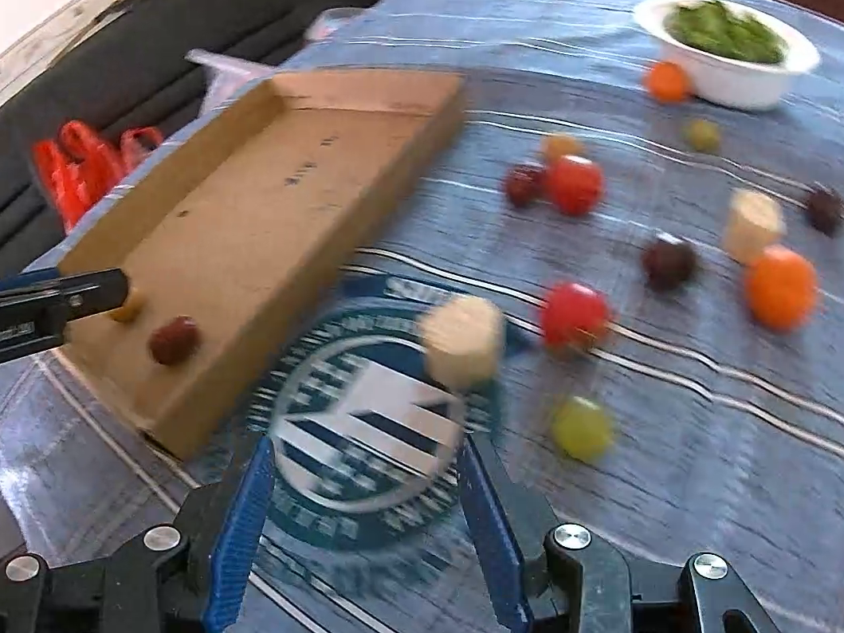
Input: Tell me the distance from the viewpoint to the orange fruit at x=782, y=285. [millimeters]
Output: 151 mm
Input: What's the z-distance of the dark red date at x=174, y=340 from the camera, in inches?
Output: 10.1 in
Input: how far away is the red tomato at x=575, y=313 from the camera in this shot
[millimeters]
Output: 182 mm
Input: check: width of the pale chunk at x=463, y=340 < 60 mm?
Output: yes
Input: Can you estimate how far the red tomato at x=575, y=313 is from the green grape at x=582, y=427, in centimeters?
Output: 4.6 cm
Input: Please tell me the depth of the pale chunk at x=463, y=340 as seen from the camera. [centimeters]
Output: 18.6 cm
